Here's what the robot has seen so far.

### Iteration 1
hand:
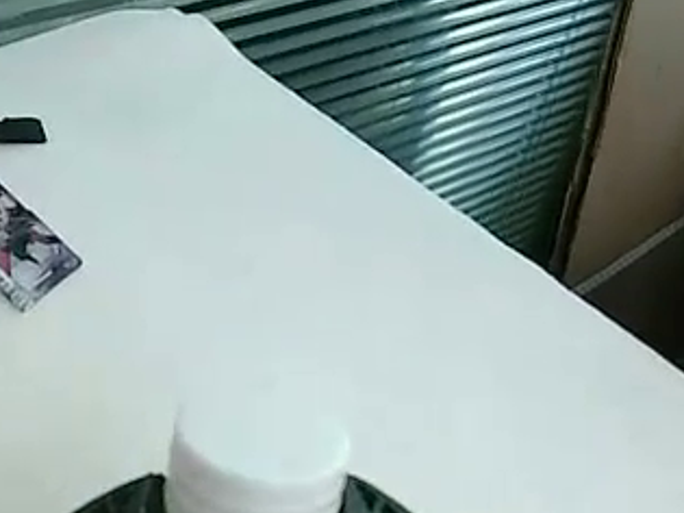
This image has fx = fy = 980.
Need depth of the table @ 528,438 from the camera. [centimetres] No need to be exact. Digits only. 48
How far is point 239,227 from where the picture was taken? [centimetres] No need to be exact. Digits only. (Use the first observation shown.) 57
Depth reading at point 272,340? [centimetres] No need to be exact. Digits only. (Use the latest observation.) 50

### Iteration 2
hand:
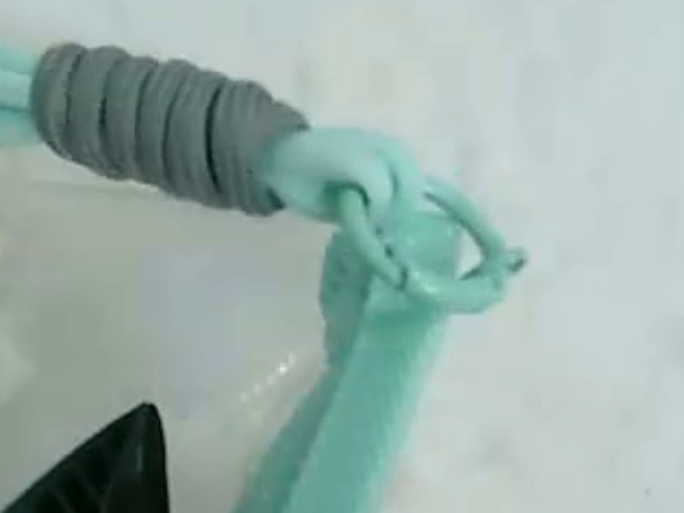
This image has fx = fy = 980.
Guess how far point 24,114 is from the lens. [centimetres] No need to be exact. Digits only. 13
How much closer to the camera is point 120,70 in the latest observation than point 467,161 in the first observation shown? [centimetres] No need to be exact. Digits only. 107
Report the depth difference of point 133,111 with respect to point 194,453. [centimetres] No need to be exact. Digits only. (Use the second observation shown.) -3
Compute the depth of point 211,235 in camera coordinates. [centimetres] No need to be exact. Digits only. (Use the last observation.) 17
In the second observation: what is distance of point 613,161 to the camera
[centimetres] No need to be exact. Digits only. 17
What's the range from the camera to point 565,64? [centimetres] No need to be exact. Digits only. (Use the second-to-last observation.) 121
